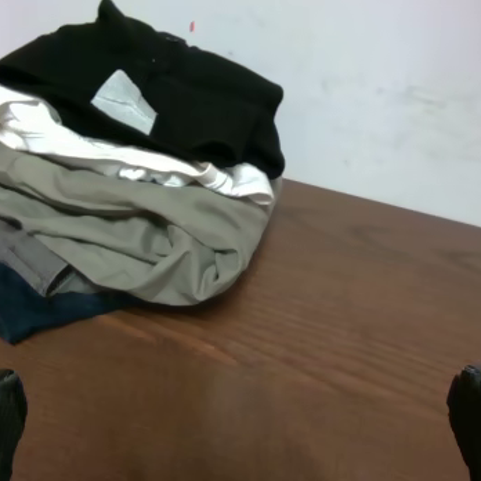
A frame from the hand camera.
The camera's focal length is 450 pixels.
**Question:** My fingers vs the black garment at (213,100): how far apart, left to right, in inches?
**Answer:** 0.9 in left

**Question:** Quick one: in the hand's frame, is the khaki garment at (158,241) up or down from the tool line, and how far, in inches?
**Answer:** 2.7 in down

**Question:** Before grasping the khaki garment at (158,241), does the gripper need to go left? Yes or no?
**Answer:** yes

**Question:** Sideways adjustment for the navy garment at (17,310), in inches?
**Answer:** 6.0 in left

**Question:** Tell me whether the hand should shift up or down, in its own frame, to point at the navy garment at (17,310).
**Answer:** down

